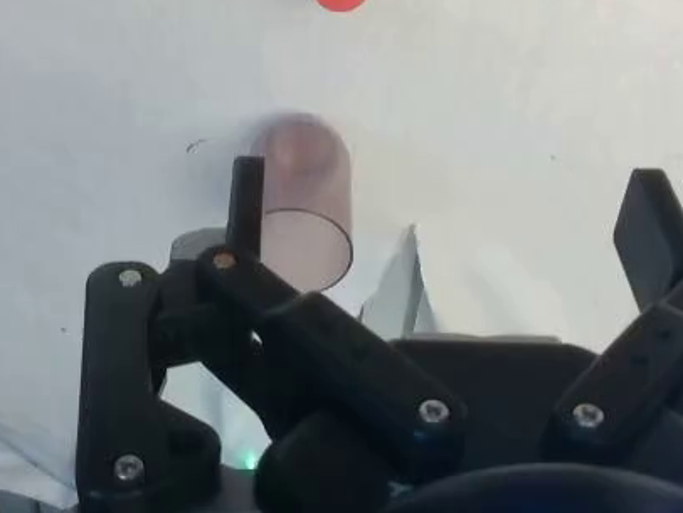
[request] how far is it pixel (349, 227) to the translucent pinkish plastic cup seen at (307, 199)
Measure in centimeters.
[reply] About 2.9 centimeters.
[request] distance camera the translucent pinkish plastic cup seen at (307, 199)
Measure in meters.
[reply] Approximately 0.576 meters.
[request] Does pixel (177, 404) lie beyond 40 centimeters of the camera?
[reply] Yes.
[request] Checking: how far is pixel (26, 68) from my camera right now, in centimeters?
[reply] 62.0 centimeters.
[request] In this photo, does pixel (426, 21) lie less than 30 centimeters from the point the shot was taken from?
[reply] No.
